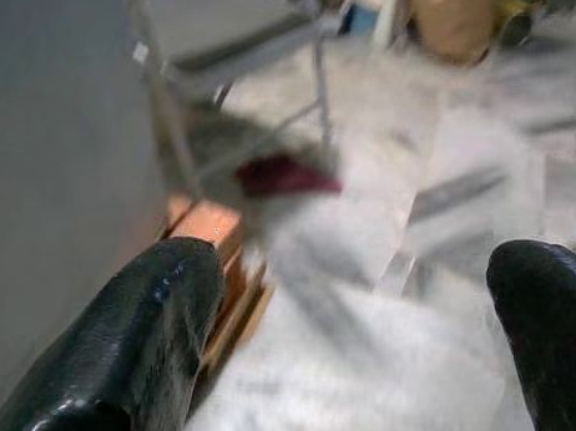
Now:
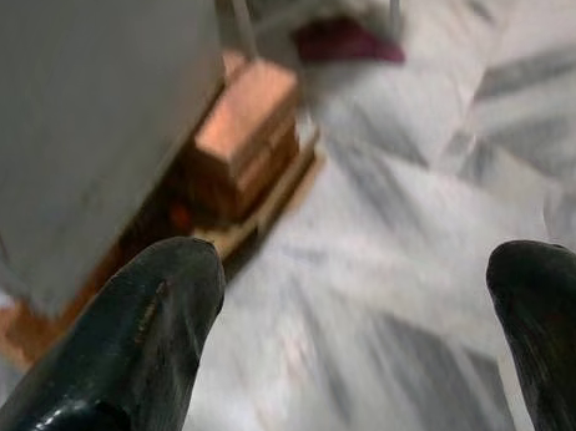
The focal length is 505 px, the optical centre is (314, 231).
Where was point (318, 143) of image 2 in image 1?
[265, 275]
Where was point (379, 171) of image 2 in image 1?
[326, 296]
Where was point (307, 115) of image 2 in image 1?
[254, 247]
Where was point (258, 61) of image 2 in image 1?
[203, 202]
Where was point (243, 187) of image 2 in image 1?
hidden
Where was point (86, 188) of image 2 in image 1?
[29, 346]
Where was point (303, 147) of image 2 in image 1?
[251, 280]
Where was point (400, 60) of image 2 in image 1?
[338, 190]
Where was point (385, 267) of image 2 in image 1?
[341, 393]
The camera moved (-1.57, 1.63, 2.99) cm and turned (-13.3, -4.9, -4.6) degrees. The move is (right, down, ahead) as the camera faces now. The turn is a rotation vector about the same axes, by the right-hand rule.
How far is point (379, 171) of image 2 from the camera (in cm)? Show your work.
Same point in image 1: (326, 296)
Lens distortion: small
Corrected for the turn = (326, 296) rotated by (13.3, 4.9, 4.6) degrees = (369, 181)
Disparity in x = 369 − 379 = -10 px
Pixels from centre = 369 − 314 = 55 px
Depth = (focal length × move right − pixels from centre × move ahead) / disparity = (505 × (-1.57) − 55 × 2.99) / (-10) = (-792.85 − 164.45) / (-10) = -957.3 / (-10) = 95.7 cm
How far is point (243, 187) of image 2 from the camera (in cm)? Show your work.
Same point in image 1: hidden, so can't triangulate
Depth ≈ 79.6 cm
